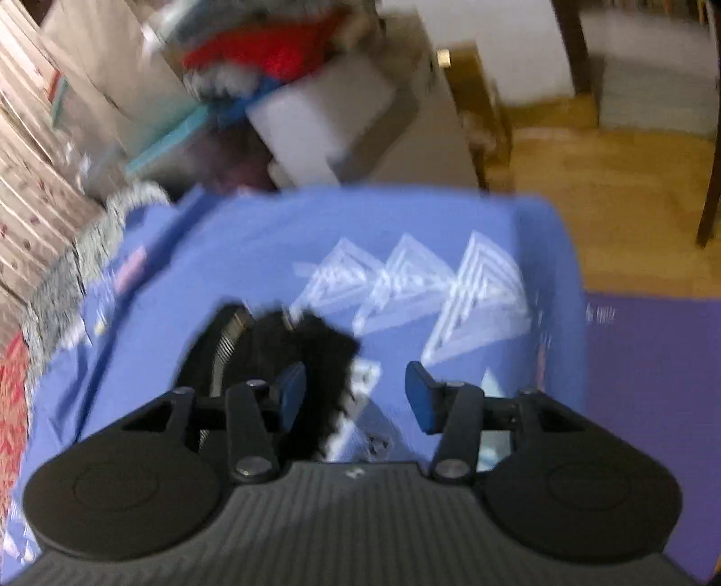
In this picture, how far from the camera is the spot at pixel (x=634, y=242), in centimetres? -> About 74.9 cm
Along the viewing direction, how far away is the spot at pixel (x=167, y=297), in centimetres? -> About 48.5 cm
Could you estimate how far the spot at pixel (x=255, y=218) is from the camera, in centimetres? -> About 46.2 cm
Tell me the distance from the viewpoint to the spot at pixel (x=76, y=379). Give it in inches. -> About 17.5 in
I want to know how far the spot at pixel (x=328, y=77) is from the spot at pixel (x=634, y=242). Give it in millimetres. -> About 975 mm
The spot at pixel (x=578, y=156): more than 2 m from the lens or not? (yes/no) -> No
